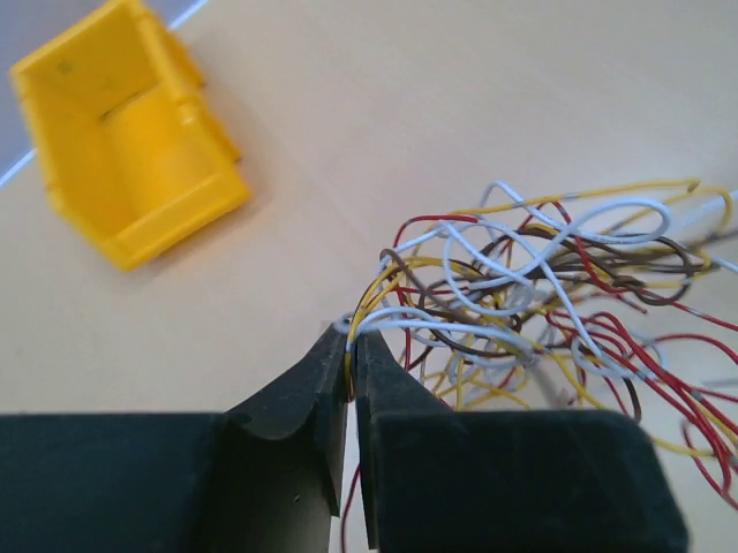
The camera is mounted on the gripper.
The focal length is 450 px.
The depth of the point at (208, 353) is 0.345 meters.
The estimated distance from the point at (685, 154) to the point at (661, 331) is 0.119 meters.
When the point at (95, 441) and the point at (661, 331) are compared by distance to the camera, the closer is the point at (95, 441).
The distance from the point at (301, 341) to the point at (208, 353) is 0.077 meters.
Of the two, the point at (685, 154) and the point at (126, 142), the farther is the point at (126, 142).
